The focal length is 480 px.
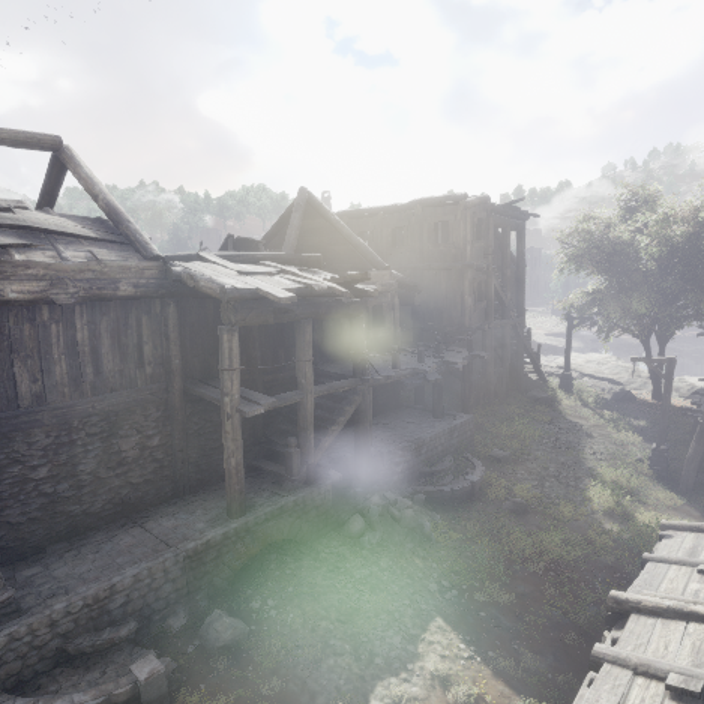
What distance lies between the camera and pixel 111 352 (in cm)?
1091

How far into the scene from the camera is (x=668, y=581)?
29.9 ft

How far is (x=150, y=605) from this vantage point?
29.8ft

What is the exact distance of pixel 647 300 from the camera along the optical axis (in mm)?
28375

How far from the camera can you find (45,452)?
9.92 meters

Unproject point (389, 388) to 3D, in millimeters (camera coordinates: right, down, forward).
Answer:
(1534, 1517, 19446)

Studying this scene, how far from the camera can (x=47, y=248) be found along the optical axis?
409 inches

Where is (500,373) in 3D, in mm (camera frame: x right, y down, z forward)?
(7797, 1166, 25011)

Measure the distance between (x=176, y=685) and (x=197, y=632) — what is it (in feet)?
3.64

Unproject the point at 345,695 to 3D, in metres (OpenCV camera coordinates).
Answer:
(-0.11, 6.23, 8.19)

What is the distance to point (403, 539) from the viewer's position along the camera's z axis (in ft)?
41.8

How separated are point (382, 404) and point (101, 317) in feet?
36.5

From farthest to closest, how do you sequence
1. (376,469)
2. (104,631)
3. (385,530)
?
(376,469), (385,530), (104,631)

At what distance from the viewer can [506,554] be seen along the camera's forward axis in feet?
41.8

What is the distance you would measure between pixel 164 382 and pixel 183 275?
2670 mm

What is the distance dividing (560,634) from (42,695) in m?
10.2

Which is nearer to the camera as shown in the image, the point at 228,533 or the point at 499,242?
the point at 228,533

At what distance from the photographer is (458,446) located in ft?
57.3

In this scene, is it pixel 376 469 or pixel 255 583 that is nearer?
pixel 255 583

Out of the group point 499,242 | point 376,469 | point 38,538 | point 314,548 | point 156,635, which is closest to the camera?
point 156,635

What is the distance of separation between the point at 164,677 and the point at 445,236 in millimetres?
21524

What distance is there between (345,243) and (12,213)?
11.6 m

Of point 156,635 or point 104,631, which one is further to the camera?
point 156,635
